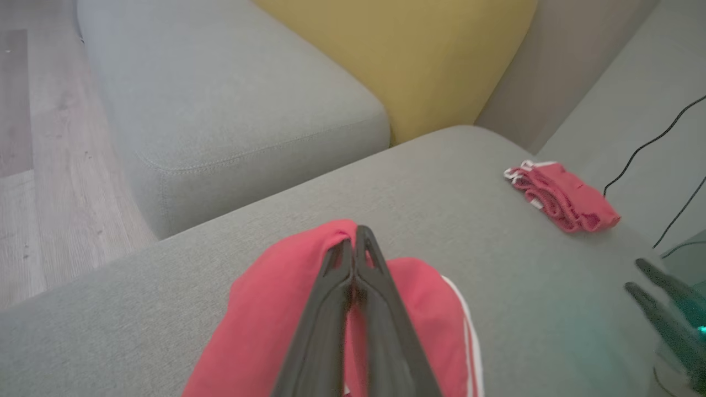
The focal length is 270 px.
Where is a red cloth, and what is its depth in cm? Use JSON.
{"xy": [572, 203], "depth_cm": 41.5}
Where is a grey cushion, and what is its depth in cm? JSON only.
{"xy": [241, 114], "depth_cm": 51.6}
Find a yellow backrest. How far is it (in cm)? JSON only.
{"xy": [427, 50], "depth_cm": 59.7}
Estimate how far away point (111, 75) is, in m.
0.57
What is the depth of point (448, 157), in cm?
51.5
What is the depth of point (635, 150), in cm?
76.8
